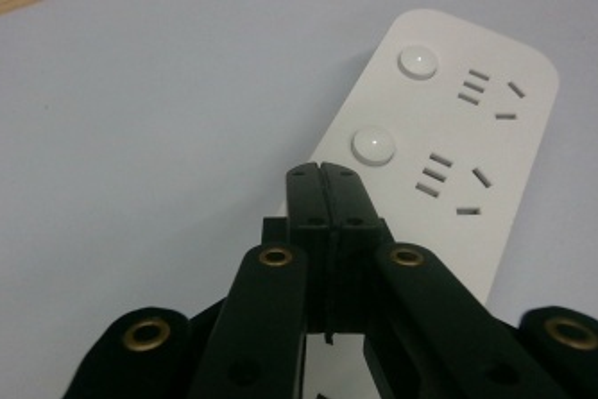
range to the round white button at pixel (371, 140):
13.3 centimetres
sensor-to-white power strip distance:
13.8 centimetres
width of the round white button at pixel (371, 140):
1.4 centimetres
